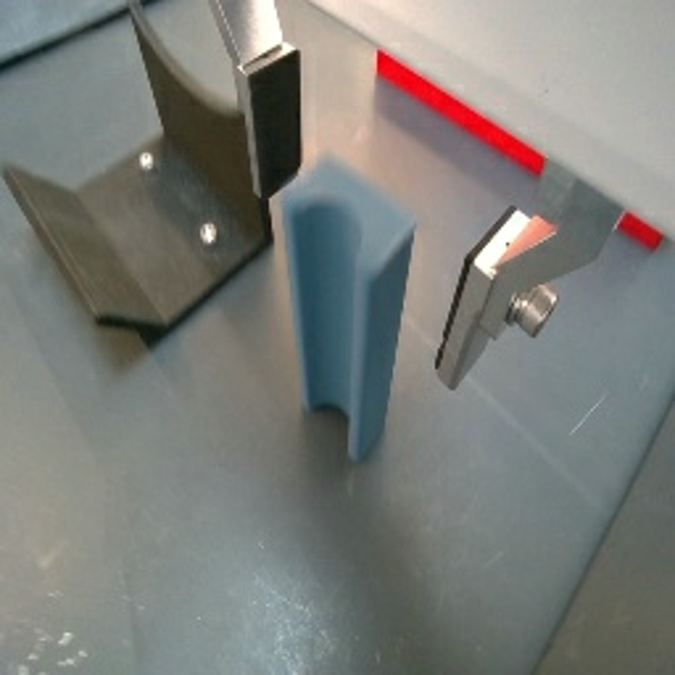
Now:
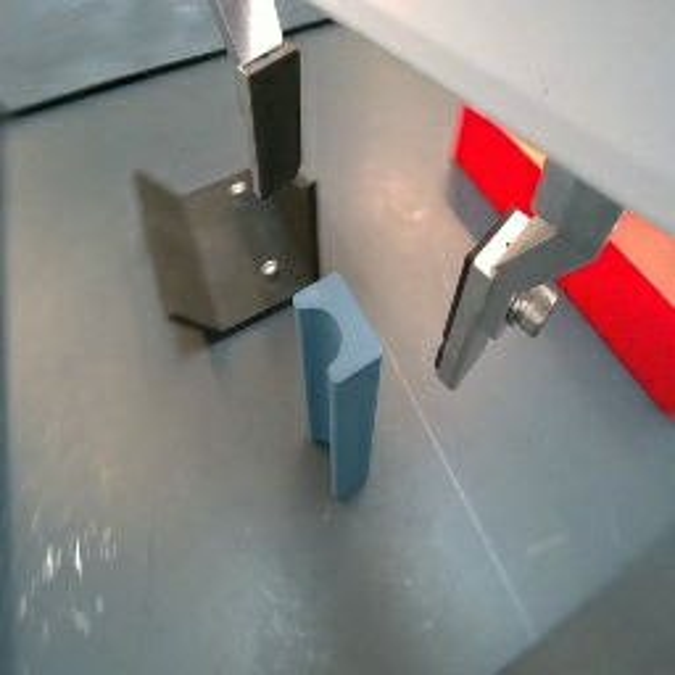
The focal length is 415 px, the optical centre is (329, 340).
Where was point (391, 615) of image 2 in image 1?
[455, 565]
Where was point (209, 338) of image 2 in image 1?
[149, 340]
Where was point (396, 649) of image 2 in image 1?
[473, 600]
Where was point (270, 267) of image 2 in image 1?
[208, 232]
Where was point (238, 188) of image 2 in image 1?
[143, 161]
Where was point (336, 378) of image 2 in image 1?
[369, 270]
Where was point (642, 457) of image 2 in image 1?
[643, 296]
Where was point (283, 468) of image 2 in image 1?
[283, 453]
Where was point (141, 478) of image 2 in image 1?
[99, 542]
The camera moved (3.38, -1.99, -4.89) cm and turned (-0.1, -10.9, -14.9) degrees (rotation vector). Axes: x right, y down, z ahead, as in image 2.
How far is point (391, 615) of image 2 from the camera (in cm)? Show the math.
Match in image 1: (455, 565)
Lens distortion: small, but non-square pixels can throw off triangulation
Depth by eye ≈ 21.5 cm
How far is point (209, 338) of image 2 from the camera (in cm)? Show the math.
Match in image 1: (149, 340)
Lens distortion: small
Corrected for the turn = (149, 340) rotated by (0.1, 10.9, 14.9) degrees = (241, 306)
Parallax in x = 241 − 209 = 32 px
Pixels from centre = 241 − 329 = -88 px
Depth = (focal length × move right − pixels from centre × move ahead) / parallax = (415 × 3.38 − (-88) × (-4.89)) / 32 = (1402.7 − 430.32) / 32 = 972.38 / 32 = 30.4 cm
